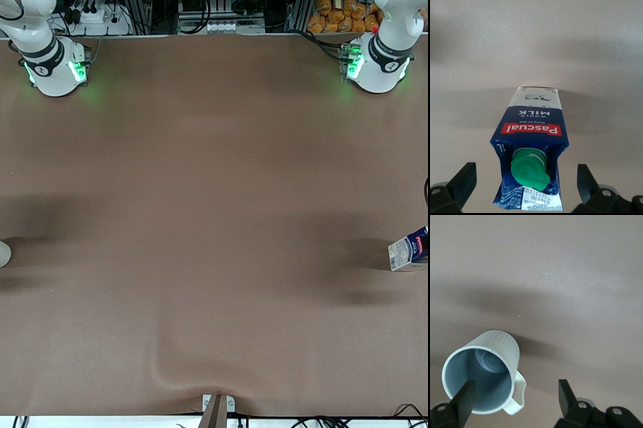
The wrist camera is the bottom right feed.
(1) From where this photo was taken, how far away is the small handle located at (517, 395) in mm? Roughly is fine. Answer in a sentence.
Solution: Measured from the camera, the small handle located at (517, 395) is 294 mm away.
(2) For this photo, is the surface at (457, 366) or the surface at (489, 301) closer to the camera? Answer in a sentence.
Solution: From the camera's viewpoint, the closer of the surface at (457, 366) and the surface at (489, 301) is the surface at (457, 366).
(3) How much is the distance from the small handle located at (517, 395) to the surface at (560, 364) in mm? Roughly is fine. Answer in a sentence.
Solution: The Euclidean distance from the small handle located at (517, 395) to the surface at (560, 364) measures 92 mm.
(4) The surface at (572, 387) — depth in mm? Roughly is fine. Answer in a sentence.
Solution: From the lens, the surface at (572, 387) is about 289 mm away.
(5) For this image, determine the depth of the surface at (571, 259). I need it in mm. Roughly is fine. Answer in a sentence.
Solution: The surface at (571, 259) sits 253 mm from the camera.
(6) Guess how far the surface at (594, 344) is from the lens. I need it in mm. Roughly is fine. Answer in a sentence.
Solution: From where the picture was taken, the surface at (594, 344) is about 276 mm away.
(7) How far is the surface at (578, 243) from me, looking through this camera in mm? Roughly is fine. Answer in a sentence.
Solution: From the lens, the surface at (578, 243) is about 249 mm away.
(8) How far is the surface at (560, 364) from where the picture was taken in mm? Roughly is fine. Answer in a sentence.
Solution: In camera coordinates, the surface at (560, 364) has a depth of 282 mm.
